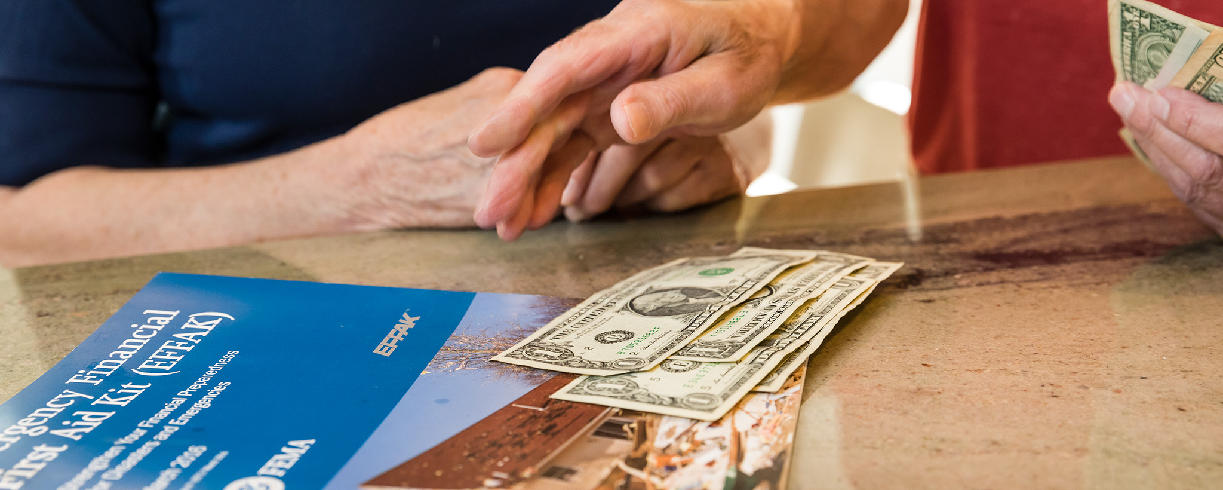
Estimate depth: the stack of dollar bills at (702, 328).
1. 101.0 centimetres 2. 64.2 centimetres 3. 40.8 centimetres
3
